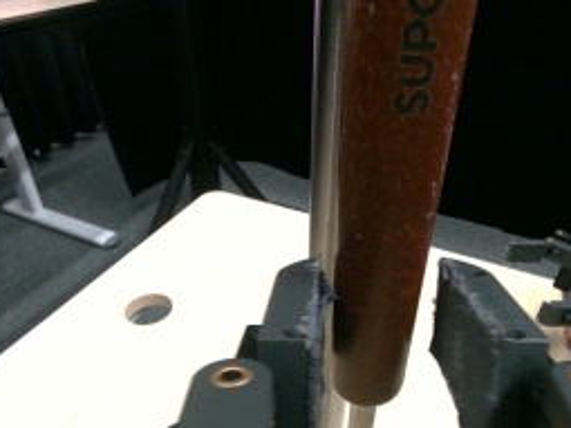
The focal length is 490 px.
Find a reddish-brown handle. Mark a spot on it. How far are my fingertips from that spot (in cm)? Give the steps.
Where the fingertips would meet: at (379, 301), depth ≈ 11.4 cm
Reddish-brown handle: at (395, 151), depth ≈ 7.6 cm
Ahead = object depth − fingertip depth = 7.6 − 11.4 = -3.8 cm
Right of the fingertips ≈ -0.1 cm
Down from the fingertips ≈ -2.6 cm
Distance = √(ahead² + right² + down²) = √((-3.8)² + (-0.1)² + (-2.6)²) = 4.6 cm
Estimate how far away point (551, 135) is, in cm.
137.7
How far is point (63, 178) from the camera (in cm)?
215.9
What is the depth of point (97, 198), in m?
2.043
